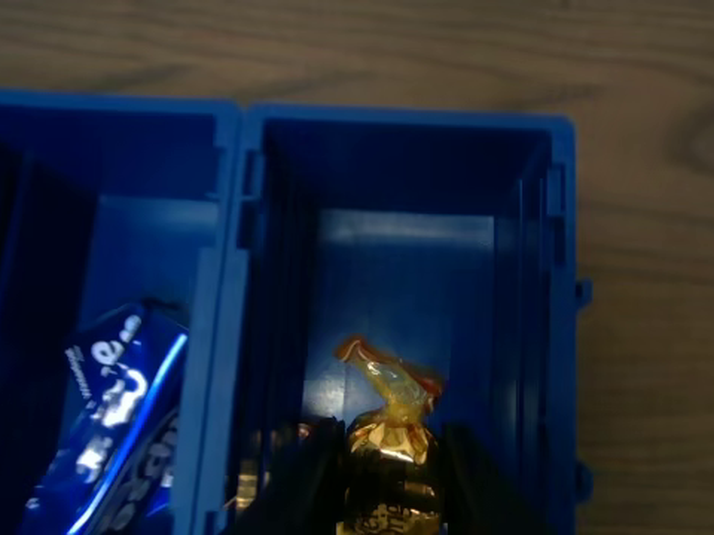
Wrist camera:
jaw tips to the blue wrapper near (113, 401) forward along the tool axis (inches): 2.1
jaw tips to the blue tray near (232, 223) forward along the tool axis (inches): 2.4
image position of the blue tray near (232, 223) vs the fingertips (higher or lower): higher
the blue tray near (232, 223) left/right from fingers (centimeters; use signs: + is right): -5.2
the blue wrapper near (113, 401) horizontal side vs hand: left
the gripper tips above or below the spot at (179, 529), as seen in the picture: above
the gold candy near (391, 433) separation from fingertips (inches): 0.6
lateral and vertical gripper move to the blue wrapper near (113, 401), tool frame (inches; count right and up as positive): -4.0, -1.9
